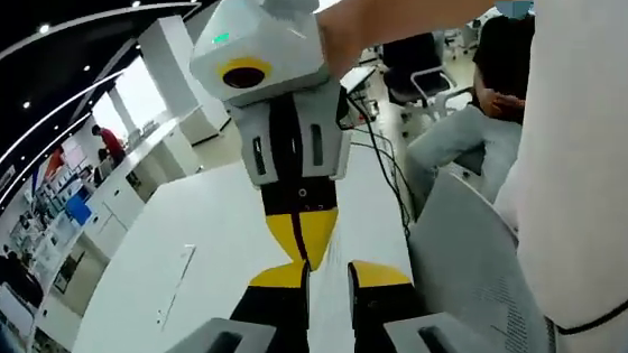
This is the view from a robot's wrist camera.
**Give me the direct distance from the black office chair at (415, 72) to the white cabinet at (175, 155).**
Best guess: 295.3 cm.

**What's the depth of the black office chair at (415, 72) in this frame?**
157.0 cm or so.

